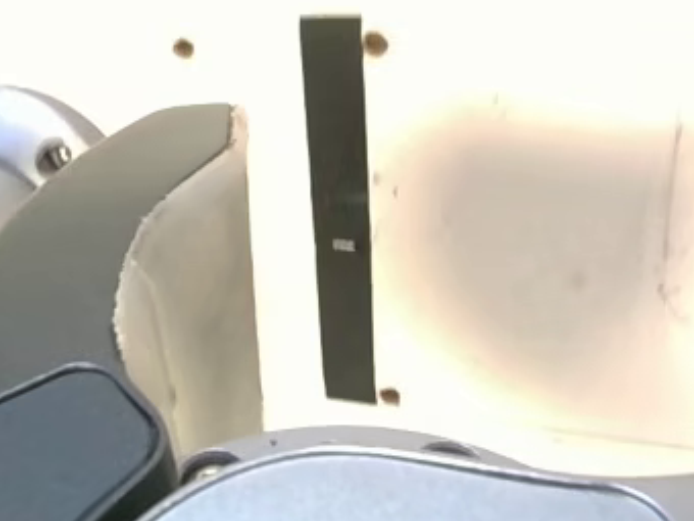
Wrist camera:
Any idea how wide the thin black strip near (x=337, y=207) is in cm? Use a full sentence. Edge to edge, the thin black strip near (x=337, y=207) spans 1.9 cm.
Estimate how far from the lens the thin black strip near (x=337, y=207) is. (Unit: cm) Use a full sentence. Measured from the camera, the thin black strip near (x=337, y=207) is 27.7 cm away.
